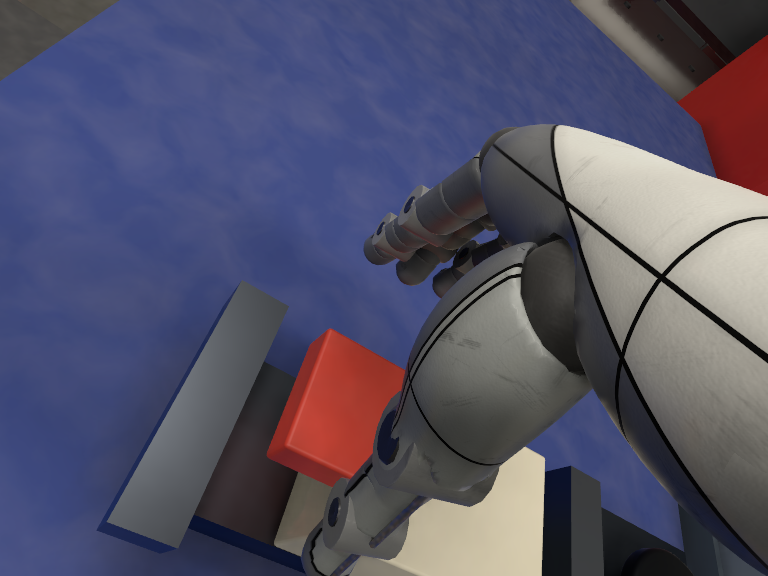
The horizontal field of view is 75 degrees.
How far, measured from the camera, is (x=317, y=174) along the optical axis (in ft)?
1.500

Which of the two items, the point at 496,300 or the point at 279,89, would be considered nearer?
the point at 496,300

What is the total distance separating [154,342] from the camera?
12.28 inches

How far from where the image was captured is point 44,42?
1303 mm

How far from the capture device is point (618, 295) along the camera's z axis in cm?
6.9

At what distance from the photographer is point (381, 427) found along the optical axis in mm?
120

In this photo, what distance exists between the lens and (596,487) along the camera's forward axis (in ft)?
1.177

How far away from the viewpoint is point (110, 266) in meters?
0.318

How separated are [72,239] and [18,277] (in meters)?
0.039

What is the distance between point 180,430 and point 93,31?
13.49 inches

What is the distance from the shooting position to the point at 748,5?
1.419 metres

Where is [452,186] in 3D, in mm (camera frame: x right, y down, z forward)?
(21, -31, 153)

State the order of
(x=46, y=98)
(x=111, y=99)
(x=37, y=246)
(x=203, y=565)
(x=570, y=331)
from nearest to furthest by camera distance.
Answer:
(x=570, y=331) → (x=203, y=565) → (x=37, y=246) → (x=46, y=98) → (x=111, y=99)

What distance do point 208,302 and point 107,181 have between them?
108mm

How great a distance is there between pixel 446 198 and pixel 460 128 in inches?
20.24

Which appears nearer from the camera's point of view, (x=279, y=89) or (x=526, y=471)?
(x=526, y=471)

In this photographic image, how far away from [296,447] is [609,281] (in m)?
0.151

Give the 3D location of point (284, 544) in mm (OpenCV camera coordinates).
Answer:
(-49, 128, 249)

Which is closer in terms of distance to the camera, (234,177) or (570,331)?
(570,331)

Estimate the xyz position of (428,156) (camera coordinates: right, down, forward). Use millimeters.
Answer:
(50, -149, 567)

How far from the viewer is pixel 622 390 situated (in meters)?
0.067

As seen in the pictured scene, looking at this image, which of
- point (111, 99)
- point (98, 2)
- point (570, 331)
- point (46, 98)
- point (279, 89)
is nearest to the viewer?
point (570, 331)

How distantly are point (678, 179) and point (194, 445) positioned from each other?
0.218 meters
